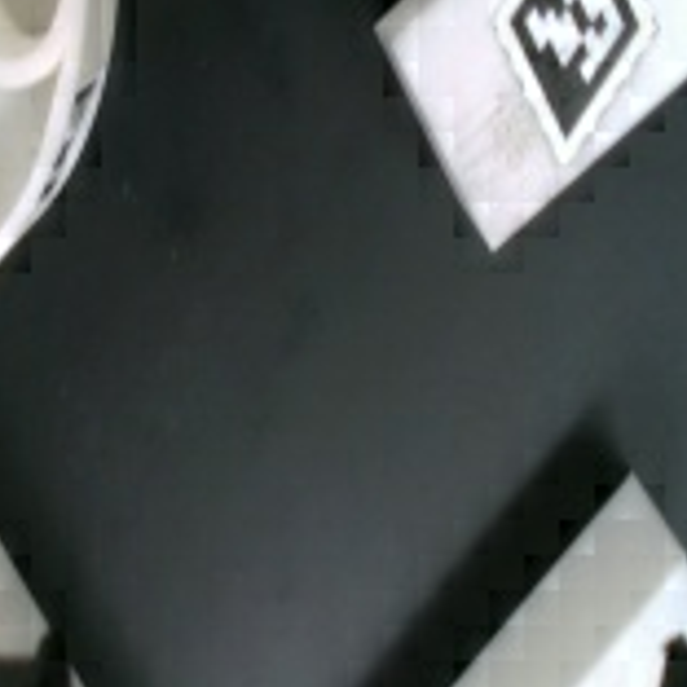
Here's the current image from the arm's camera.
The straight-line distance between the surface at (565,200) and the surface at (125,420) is 12.6 cm.
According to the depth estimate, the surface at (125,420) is 19.4 cm from the camera.
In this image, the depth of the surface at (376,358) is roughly 19.6 cm.
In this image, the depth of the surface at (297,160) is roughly 18.5 cm.
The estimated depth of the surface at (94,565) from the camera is 20.1 cm.
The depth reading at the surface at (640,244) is 19.5 cm.
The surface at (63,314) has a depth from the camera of 18.8 cm.
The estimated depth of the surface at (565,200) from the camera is 19.1 cm.
